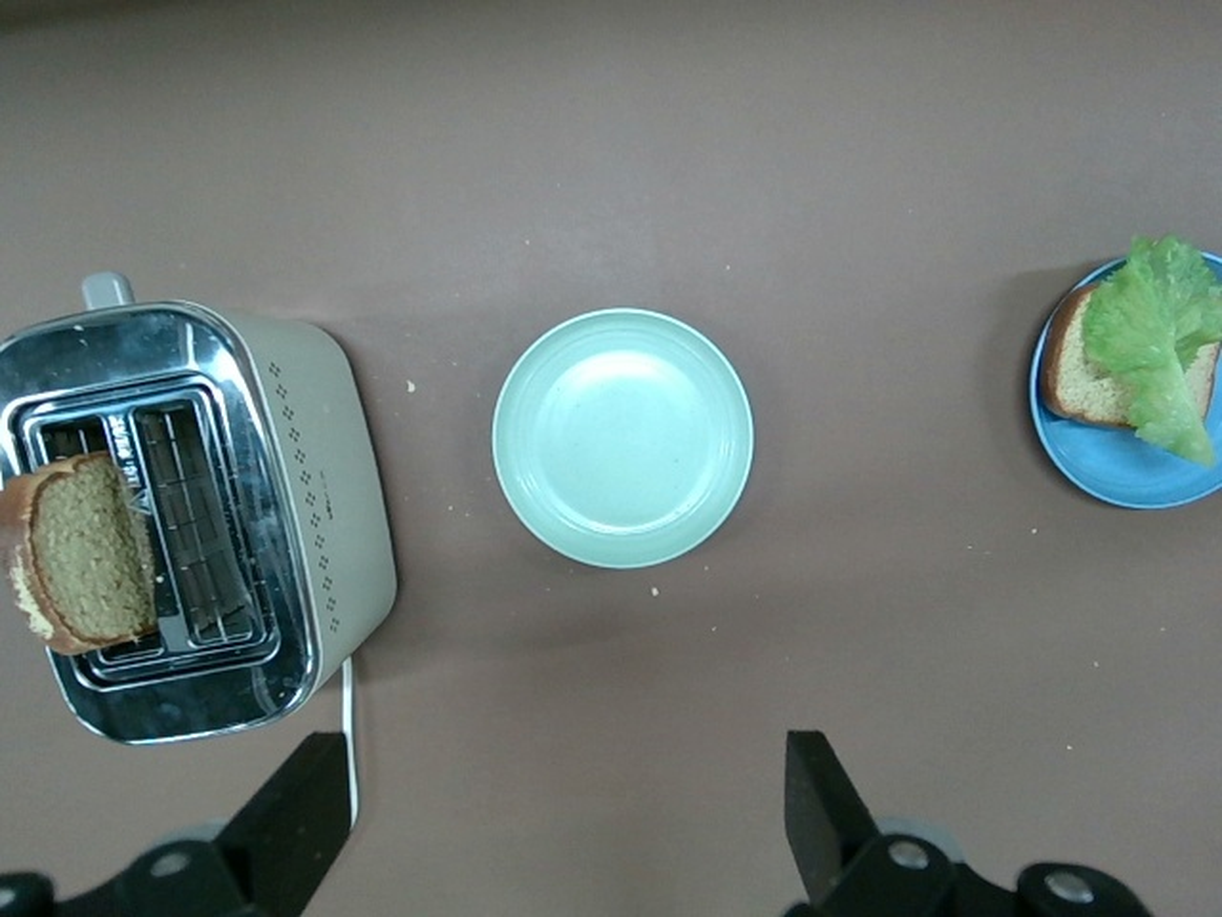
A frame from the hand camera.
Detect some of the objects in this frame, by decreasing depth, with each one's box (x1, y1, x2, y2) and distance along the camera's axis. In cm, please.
1. blue plate: [1029, 258, 1222, 508], 58.3 cm
2. mint green plate: [493, 308, 754, 567], 58.3 cm
3. bread slice: [1041, 285, 1222, 428], 54.8 cm
4. green lettuce leaf: [1083, 237, 1222, 466], 52.5 cm
5. silver toaster: [0, 273, 397, 743], 40.6 cm
6. bread slice: [0, 453, 157, 655], 39.0 cm

